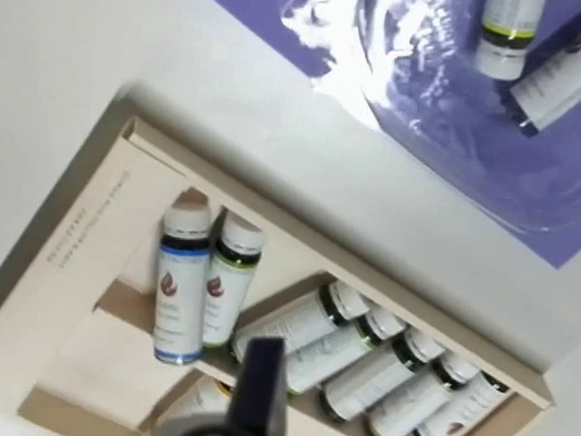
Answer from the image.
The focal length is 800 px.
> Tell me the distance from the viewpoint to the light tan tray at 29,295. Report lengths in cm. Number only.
39.5
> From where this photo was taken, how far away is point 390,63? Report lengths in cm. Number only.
36.7
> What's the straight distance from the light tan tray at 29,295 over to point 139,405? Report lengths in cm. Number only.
11.0
